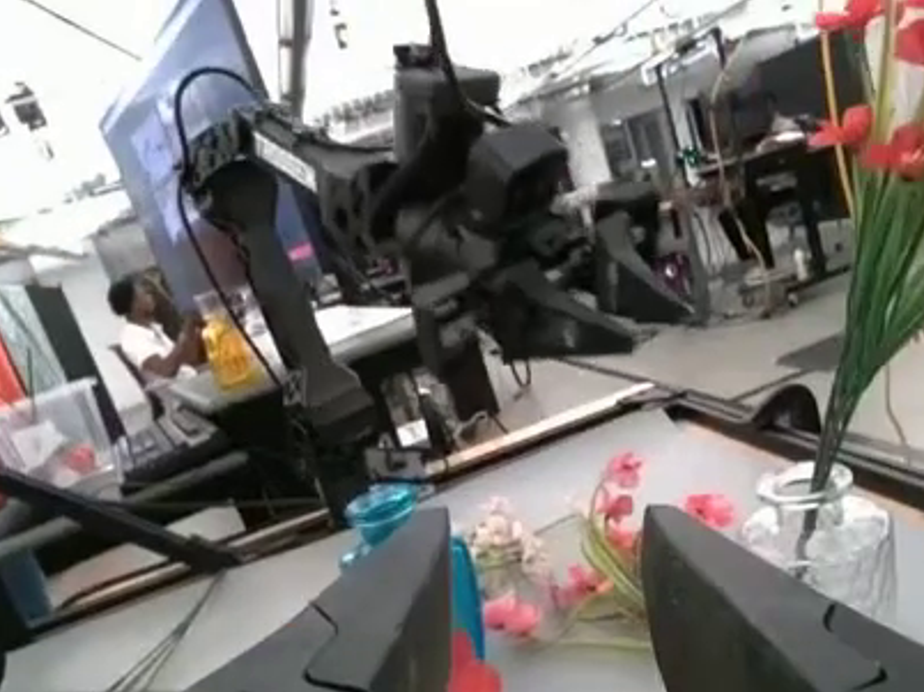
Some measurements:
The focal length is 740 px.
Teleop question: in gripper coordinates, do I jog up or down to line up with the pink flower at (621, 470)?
down
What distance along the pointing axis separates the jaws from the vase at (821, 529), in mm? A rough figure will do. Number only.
219
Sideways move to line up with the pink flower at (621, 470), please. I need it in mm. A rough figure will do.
right: 88
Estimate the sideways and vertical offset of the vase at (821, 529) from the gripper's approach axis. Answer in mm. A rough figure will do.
right: 156, then down: 120
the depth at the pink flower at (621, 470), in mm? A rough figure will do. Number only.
504
